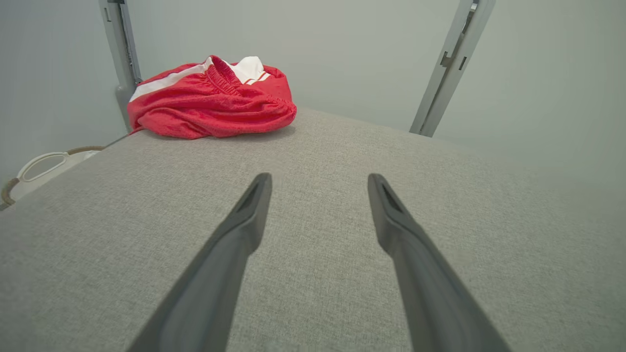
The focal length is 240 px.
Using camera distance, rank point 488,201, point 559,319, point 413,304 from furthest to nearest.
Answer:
point 488,201 > point 559,319 > point 413,304

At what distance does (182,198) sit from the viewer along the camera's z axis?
0.794 feet

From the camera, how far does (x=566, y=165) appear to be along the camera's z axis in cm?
72.9

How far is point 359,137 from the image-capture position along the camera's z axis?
402 mm

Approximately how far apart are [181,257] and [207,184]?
8.8cm

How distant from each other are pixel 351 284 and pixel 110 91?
2.939 feet

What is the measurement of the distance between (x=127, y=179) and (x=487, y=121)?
87.2cm

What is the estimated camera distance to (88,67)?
0.626m

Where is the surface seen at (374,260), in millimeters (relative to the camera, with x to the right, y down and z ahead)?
(55, 83, 214)

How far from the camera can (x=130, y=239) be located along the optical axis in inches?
7.90

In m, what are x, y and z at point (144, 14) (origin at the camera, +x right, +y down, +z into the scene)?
(-0.542, -0.492, 0.733)

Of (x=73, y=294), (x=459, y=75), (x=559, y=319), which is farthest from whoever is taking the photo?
(x=459, y=75)

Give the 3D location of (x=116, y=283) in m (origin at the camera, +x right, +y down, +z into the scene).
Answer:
(-0.150, 0.087, 0.174)

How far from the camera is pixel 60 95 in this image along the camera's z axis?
22.35 inches

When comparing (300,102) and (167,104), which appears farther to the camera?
(300,102)

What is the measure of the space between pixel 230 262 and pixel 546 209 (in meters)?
0.416

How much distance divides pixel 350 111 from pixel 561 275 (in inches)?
25.12

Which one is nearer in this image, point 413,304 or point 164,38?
point 413,304

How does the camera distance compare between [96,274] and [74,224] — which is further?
[74,224]

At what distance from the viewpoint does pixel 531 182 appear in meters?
0.367

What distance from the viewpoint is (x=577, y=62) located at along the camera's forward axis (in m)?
0.582

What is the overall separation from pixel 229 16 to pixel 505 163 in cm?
78.7

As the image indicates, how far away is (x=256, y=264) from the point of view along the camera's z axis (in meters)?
0.198
